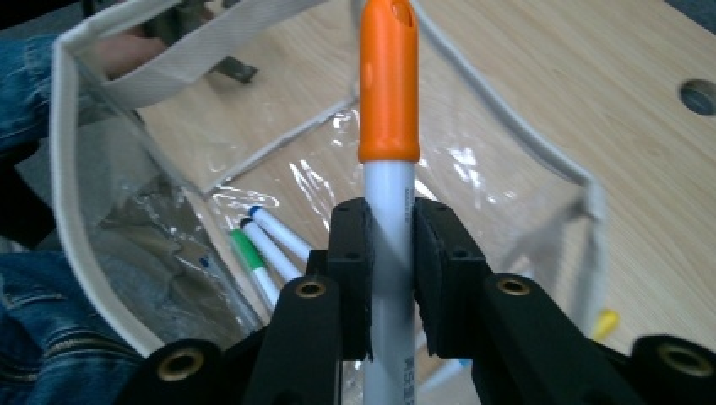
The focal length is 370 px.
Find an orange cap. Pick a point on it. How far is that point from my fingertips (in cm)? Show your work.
Where the fingertips would meet: pixel (386, 223), depth ≈ 11.2 cm
Orange cap: pixel (389, 86), depth ≈ 11.0 cm
Forward = object depth - fingertip depth = 11.0 - 11.2 = -0.2 cm
Right of the fingertips ≈ 0.1 cm
Down from the fingertips ≈ -4.1 cm
Total distance = sqrt(forward^2 + right^2 + down^2) = sqrt((-0.2)^2 + 0.1^2 + (-4.1)^2) = 4.1 cm
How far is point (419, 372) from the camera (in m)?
0.307
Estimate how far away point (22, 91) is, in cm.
37.3
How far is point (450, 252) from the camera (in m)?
0.080
